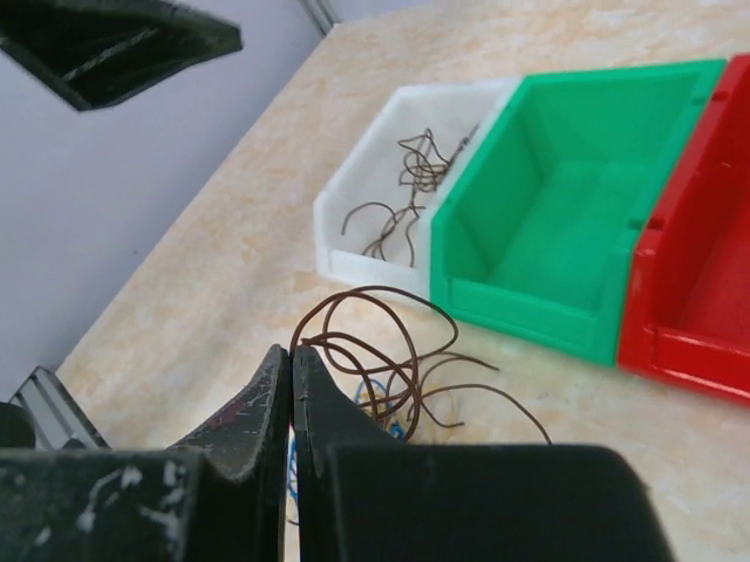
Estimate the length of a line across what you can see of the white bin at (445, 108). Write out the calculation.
Physical size ≈ 18.3 cm
Edges: (356, 285), (441, 84)
Size in pixels = √((441 − 356)² + (285 − 84)²) = 218 px
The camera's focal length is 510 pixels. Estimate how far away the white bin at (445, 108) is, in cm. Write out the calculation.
Depth = focal length × physical size / size in pixels = 510 × 18.3 / 218 = 42.8 cm
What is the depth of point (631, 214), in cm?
25.7
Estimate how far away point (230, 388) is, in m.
0.471
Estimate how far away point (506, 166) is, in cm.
36.0
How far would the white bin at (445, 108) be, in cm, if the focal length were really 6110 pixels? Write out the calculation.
Depth = focal length × physical size / size in pixels = 6110 × 18.3 / 218 = 512.9 cm
